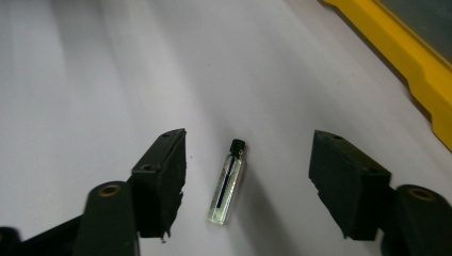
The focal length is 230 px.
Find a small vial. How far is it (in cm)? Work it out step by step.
Location: (231, 173)
Edge pixels: (215, 222), (241, 141)
Span in the image = √((241 − 215)² + (222 − 141)²) = 85 px
Actual span ≈ 5.0 cm
Depth = focal length × actual span ÷ span in the image = 230 × 5.0 ÷ 85 = 13.5 cm
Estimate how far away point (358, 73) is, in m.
0.162
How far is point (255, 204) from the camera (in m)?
0.139
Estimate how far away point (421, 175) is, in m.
0.134
